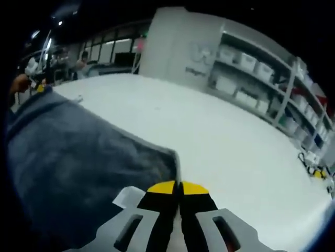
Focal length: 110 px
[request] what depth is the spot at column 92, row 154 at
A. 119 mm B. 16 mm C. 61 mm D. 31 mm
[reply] A.
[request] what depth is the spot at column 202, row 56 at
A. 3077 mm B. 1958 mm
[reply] B.
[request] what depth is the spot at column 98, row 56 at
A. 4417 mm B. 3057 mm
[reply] B.
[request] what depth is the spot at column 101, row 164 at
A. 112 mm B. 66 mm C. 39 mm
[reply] A.
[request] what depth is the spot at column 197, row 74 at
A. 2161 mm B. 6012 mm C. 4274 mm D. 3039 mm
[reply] A.
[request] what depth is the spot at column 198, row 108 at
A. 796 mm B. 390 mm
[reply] B.
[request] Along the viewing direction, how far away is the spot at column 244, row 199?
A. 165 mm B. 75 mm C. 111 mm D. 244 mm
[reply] C.
